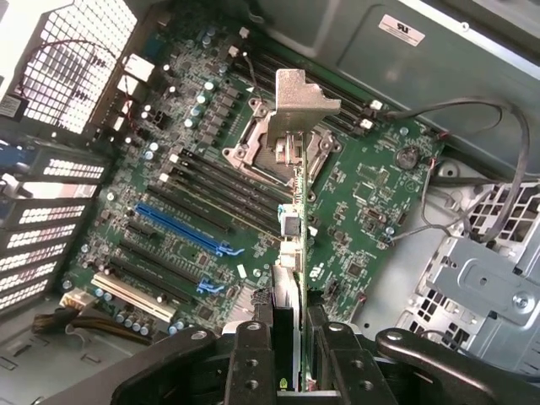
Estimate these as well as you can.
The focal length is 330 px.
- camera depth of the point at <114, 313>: 33.5 centimetres
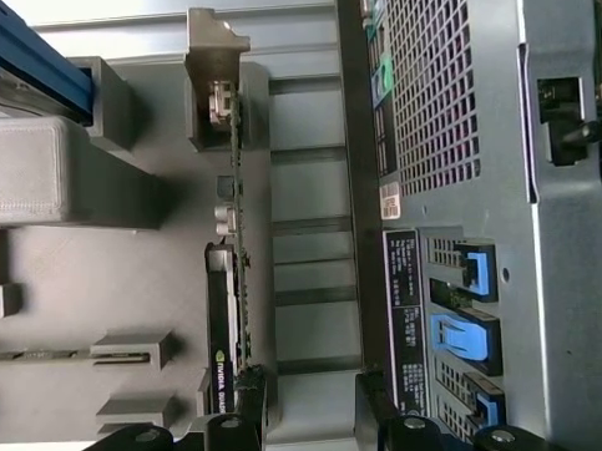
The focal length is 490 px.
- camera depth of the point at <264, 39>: 27.9 centimetres
